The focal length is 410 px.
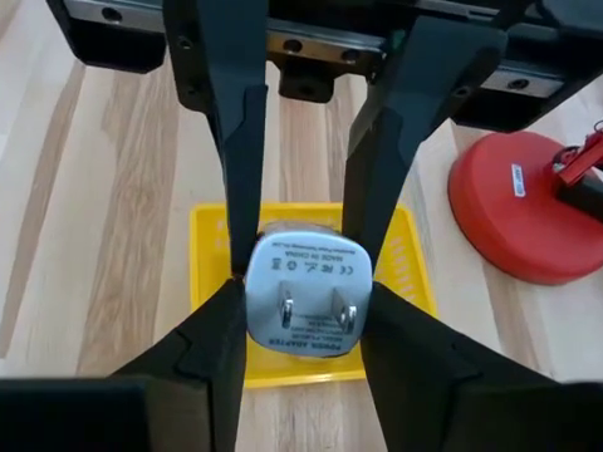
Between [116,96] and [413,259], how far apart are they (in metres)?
0.280

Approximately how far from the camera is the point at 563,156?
1.161ft

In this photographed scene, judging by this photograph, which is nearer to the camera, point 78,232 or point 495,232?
point 78,232

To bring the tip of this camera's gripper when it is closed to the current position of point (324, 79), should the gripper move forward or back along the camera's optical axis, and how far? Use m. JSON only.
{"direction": "forward", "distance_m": 0.049}

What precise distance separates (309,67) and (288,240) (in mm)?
86

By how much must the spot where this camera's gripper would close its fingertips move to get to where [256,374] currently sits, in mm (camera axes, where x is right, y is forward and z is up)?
(-30, 152, -77)

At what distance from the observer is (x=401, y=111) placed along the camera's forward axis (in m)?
0.116

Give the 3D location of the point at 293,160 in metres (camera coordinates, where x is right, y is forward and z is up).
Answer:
(-0.008, 0.360, 0.058)

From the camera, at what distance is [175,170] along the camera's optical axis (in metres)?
0.327

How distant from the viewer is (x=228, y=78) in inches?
4.25

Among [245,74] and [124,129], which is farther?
[124,129]

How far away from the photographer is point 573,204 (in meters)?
0.372

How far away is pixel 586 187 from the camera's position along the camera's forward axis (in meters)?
0.357

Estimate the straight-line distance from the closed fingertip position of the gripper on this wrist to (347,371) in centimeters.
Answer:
15.2

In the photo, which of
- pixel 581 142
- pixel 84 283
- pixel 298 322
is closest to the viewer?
pixel 298 322

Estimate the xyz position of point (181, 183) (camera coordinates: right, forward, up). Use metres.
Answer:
(-0.097, 0.323, 0.034)

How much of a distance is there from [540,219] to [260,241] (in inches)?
13.43

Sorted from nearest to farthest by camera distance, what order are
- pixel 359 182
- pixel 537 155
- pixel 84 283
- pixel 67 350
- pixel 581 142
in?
1. pixel 359 182
2. pixel 67 350
3. pixel 84 283
4. pixel 537 155
5. pixel 581 142

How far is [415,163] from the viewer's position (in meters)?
0.391

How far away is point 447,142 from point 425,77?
31.7 cm

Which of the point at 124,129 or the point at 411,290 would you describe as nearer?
the point at 411,290

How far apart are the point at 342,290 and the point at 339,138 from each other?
0.995 ft

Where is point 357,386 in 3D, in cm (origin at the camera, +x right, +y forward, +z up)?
(3.9, 29.0, -11.2)

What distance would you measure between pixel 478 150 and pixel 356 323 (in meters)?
0.331

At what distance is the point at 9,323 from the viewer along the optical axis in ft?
0.818

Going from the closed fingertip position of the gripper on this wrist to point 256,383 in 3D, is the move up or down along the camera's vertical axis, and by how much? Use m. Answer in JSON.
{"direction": "down", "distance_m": 0.067}

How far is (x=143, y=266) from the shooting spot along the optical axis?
28.7 centimetres
